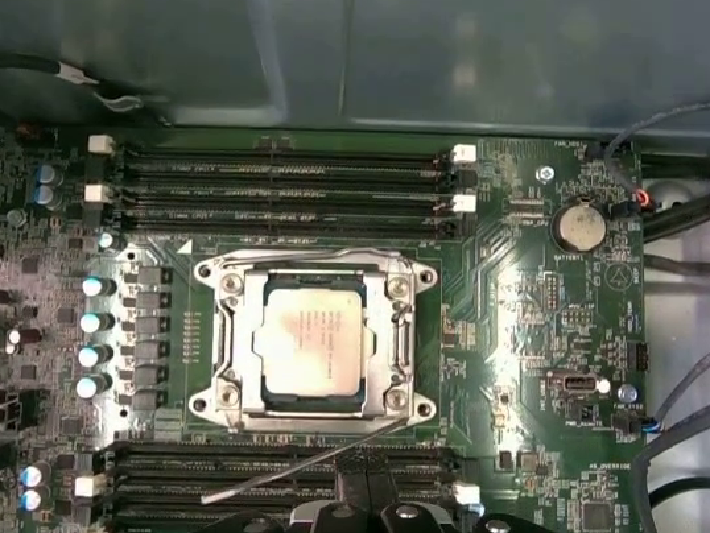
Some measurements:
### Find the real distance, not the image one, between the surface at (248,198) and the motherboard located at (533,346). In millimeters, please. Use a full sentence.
The surface at (248,198) and the motherboard located at (533,346) sit about 137 mm from each other.

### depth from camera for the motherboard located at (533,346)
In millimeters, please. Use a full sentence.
In camera coordinates, the motherboard located at (533,346) has a depth of 227 mm.

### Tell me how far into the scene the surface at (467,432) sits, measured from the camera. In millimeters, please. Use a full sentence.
From the viewpoint of this photo, the surface at (467,432) is 222 mm away.

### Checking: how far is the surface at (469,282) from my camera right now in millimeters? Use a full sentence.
The camera's distance to the surface at (469,282) comes out to 227 mm.

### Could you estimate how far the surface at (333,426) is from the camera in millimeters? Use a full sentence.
The surface at (333,426) has a depth from the camera of 217 mm.

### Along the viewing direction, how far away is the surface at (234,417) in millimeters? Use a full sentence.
Along the camera's viewing axis, the surface at (234,417) is 214 mm out.

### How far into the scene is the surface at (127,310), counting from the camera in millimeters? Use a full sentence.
From the viewpoint of this photo, the surface at (127,310) is 216 mm away.

